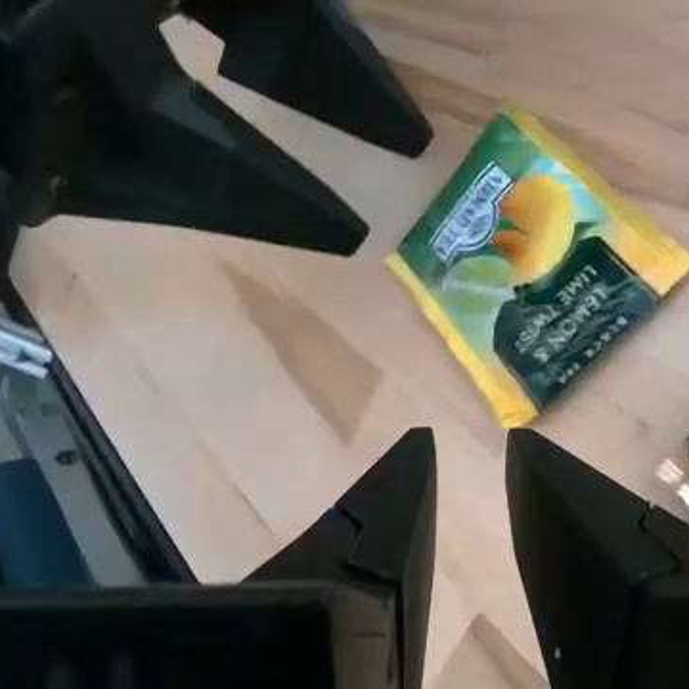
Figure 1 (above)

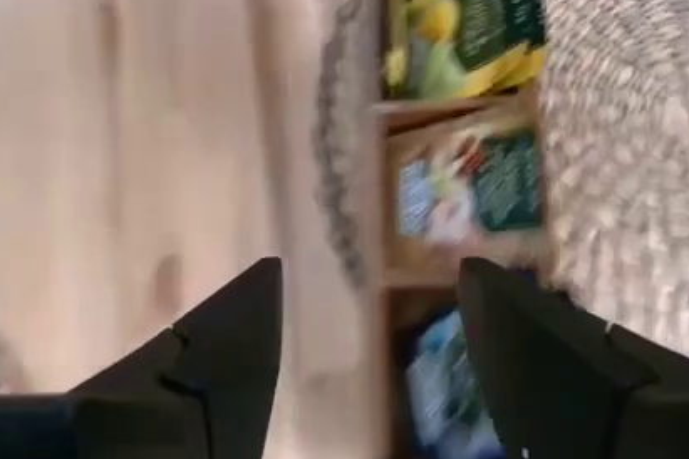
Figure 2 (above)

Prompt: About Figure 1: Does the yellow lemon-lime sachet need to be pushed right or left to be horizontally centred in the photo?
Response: Left.

